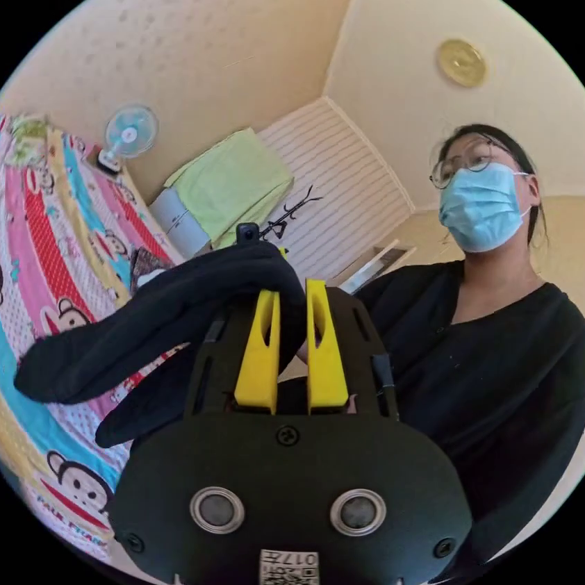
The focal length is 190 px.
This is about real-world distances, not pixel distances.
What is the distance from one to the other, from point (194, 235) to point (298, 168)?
47.85 inches

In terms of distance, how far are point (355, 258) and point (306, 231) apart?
0.63 m

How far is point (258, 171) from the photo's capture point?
1.55 metres

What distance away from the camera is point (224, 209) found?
1557 mm

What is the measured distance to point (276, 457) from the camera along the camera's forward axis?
0.04 metres

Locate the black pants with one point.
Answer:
(148, 332)

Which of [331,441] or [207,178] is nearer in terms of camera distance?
[331,441]

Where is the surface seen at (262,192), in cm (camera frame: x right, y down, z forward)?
(-27.5, -88.5, 159.0)

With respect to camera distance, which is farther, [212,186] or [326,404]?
[212,186]

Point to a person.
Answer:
(488, 360)

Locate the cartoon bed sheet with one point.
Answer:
(23,276)

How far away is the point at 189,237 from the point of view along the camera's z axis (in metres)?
1.63

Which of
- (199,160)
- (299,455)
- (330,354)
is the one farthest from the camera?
(199,160)

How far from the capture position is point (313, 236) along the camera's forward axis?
1.93 m

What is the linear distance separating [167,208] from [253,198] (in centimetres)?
85.2

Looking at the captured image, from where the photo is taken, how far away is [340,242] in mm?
1990

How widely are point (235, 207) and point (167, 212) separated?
68.6 centimetres

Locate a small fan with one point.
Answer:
[127, 132]

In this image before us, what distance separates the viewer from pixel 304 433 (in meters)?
0.05

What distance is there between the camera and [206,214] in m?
1.55

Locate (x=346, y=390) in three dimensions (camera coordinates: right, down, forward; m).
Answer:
(0.019, 0.036, 0.064)

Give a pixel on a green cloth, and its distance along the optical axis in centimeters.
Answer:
[235,183], 152.4 centimeters
